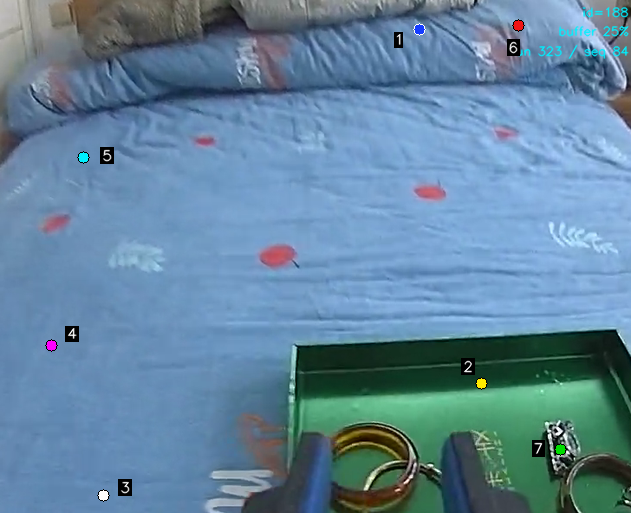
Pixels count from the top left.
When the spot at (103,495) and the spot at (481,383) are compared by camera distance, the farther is the spot at (481,383).
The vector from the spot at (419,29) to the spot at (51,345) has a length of 1.028m.
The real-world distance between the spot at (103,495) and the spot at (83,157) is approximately 0.770m.
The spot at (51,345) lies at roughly 0.522m from the camera.
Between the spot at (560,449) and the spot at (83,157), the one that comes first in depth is the spot at (560,449).
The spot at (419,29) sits 1.153m from the camera.
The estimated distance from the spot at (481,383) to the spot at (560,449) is 0.098m.
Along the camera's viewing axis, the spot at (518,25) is 1.154m out.
